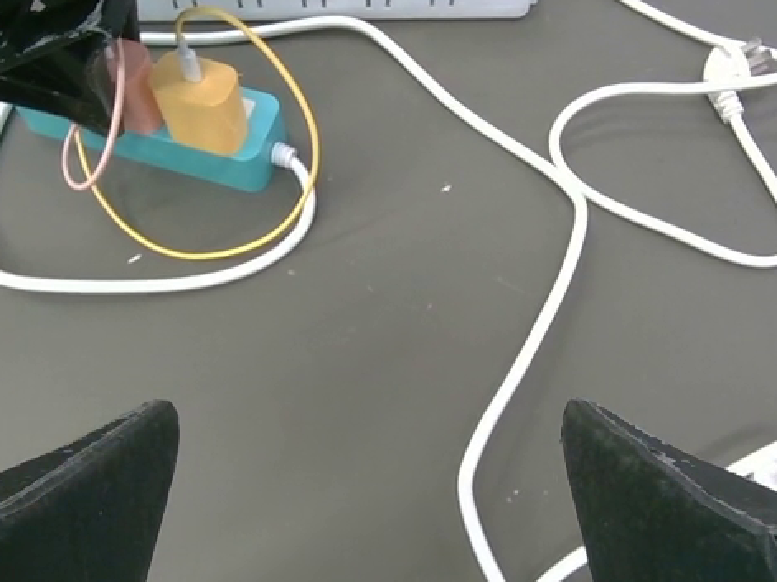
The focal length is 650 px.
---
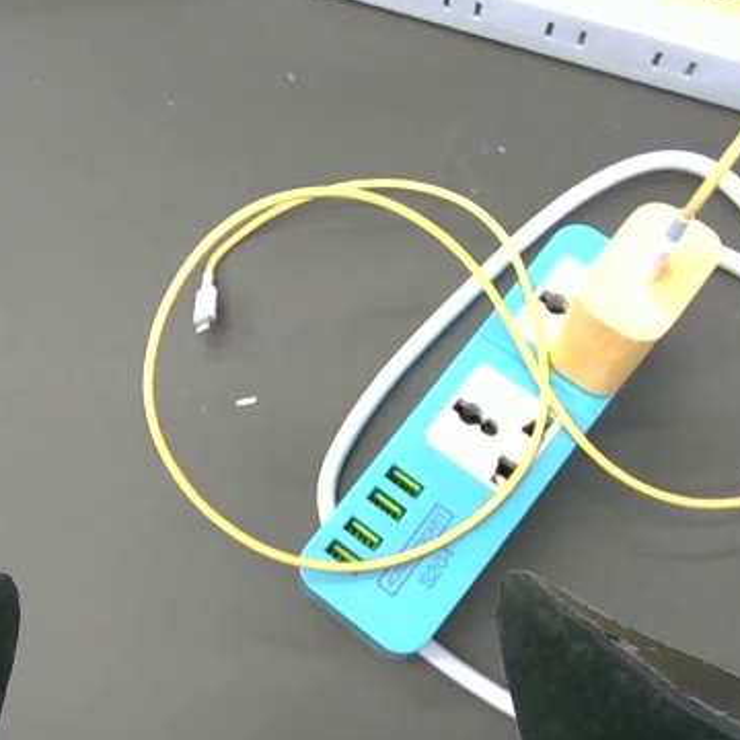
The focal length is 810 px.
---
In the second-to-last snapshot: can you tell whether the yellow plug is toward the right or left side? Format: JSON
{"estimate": "left"}
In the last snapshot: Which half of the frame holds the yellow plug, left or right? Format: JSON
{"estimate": "right"}
